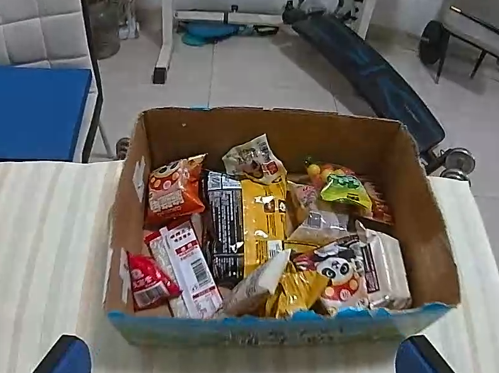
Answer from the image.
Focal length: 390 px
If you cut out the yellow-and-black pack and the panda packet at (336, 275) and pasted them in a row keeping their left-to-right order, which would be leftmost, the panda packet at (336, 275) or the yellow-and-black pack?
The yellow-and-black pack
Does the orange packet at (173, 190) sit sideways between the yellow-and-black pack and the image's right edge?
No
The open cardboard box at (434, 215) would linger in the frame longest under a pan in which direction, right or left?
Right
